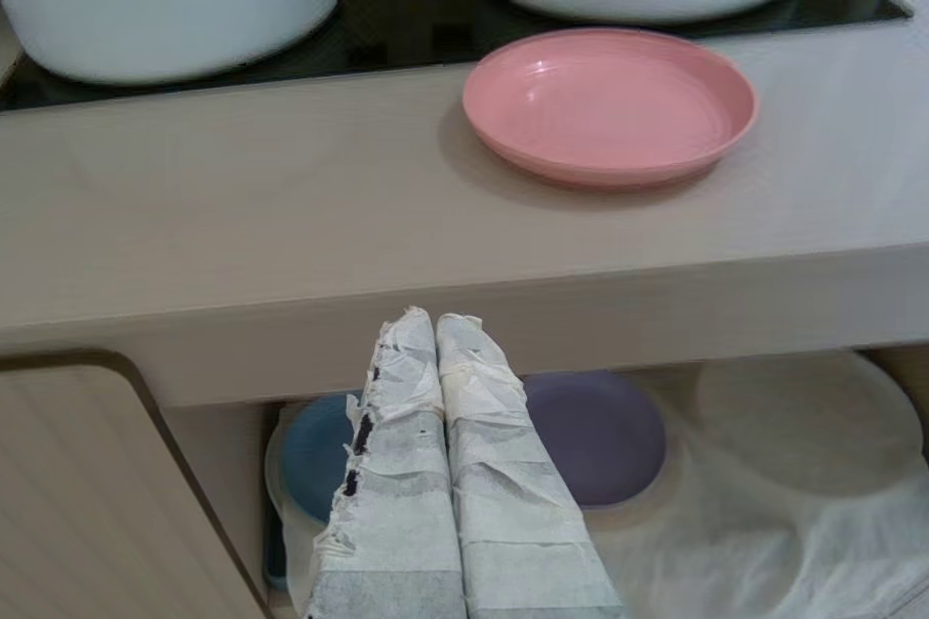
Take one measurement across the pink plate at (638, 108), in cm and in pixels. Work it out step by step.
Real size ≈ 19.7 cm
Endpoints: (465, 108), (757, 108)
Size in the image = 757 − 465 = 292 px
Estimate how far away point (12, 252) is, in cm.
45.5
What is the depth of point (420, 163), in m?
0.48
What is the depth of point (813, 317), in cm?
42.9
